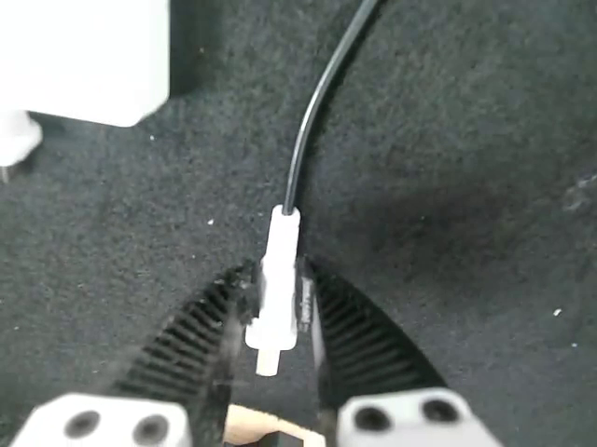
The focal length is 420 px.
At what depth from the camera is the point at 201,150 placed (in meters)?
0.11

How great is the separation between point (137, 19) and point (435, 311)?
0.369 feet

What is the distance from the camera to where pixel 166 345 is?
0.09 metres

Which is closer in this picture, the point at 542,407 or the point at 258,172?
the point at 258,172

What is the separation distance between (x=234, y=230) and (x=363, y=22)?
63mm

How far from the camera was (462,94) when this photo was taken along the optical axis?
9.6cm

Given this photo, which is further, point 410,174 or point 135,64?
point 410,174

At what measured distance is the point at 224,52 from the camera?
0.311 feet

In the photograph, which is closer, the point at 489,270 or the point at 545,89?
the point at 545,89

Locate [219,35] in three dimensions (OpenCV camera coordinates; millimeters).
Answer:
(-16, -40, 93)

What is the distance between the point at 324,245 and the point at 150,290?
5.9 cm

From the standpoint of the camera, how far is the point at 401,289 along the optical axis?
0.422 ft

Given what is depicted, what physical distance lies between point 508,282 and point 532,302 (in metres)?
0.01

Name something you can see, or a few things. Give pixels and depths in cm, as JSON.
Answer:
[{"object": "held plug", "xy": [279, 244], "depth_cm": 11.6}]

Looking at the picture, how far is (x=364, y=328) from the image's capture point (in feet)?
0.32

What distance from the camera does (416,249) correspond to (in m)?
0.12

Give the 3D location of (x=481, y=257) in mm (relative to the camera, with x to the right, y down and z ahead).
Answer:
(53, 11, 120)

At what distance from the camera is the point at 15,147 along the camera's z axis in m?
0.10
